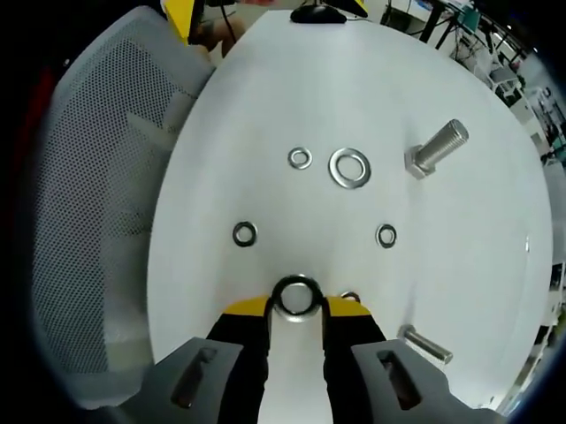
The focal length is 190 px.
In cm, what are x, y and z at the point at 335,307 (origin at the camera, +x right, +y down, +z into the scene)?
(2.5, 4.9, 9.0)

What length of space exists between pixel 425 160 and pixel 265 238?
147 millimetres

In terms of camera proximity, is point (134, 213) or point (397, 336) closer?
point (397, 336)

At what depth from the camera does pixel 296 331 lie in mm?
123

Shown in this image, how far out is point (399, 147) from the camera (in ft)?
0.485

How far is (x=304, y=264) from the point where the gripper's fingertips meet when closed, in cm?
2.9

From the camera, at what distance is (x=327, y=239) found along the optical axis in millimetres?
135

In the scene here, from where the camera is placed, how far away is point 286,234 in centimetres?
13.6

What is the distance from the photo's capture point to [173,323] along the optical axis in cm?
12.4

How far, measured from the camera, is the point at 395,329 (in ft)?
0.391

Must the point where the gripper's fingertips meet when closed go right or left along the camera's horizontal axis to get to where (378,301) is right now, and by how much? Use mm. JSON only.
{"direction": "right", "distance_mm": 66}

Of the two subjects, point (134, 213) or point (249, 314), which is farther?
point (134, 213)

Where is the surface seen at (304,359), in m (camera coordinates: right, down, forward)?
(0.012, 0.114, 0.118)

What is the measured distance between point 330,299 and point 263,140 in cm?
13.3

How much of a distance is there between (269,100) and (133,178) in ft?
0.564

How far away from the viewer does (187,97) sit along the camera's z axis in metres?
0.178

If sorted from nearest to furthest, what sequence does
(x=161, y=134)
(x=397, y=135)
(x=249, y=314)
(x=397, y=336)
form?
(x=249, y=314) → (x=397, y=336) → (x=397, y=135) → (x=161, y=134)

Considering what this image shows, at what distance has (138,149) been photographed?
0.151 meters

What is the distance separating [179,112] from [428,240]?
30.3cm

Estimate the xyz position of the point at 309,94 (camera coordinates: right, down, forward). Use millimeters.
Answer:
(21, -123, 160)

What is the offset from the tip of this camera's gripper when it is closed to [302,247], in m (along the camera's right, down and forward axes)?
(0.006, -0.039, 0.009)

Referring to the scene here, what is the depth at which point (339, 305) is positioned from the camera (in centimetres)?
9.3

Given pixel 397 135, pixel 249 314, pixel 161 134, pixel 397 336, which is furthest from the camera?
pixel 161 134

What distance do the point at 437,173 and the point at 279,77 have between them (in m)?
0.197

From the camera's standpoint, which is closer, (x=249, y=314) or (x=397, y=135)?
(x=249, y=314)

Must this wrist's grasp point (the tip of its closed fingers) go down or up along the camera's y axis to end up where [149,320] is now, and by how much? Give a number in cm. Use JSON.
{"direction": "down", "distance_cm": 4.0}

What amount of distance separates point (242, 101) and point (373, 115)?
13.3 cm
